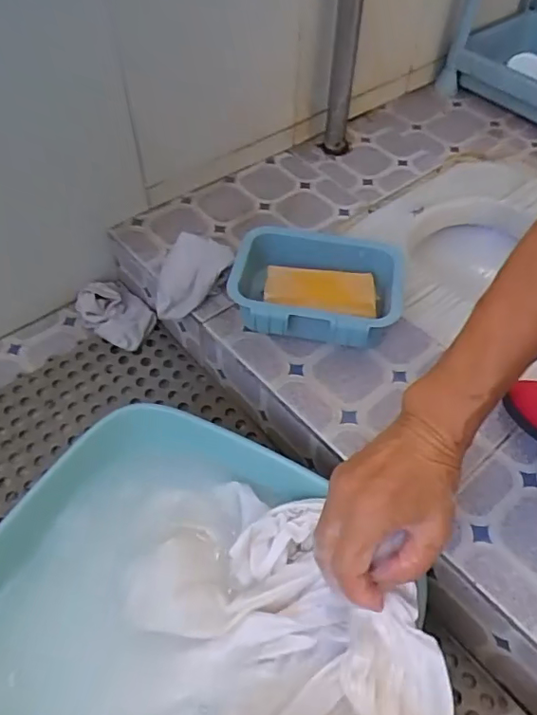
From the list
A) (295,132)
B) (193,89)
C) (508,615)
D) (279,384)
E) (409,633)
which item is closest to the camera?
(409,633)

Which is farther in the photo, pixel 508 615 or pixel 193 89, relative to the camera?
pixel 193 89

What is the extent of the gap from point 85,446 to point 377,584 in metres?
0.267

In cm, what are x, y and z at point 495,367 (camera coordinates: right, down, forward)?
(14.6, 0.6, 34.5)

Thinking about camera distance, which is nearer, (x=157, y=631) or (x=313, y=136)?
(x=157, y=631)

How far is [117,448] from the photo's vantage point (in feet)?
1.560

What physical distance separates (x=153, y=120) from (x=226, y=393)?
38.3 cm

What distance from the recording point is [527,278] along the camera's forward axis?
1.119ft

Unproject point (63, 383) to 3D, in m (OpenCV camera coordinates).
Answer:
(-0.241, 0.031, 0.628)

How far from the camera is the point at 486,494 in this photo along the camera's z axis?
1.540ft

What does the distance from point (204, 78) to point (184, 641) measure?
61.8 centimetres

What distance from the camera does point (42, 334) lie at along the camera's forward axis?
0.669 metres

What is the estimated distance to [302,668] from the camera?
38.3 cm

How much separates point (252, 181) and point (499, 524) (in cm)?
51.5

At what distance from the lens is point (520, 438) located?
0.502 metres

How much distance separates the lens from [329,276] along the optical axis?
1.921ft

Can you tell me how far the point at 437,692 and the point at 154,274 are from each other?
1.592ft

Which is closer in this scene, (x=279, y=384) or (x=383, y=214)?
(x=279, y=384)

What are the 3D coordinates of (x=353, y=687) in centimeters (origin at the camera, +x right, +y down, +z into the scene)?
(5.5, 21.6, 35.0)

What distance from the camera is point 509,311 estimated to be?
0.346 meters

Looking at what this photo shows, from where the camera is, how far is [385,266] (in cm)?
59.0

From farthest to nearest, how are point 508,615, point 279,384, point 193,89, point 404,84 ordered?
point 404,84, point 193,89, point 279,384, point 508,615

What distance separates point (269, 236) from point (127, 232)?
186 mm
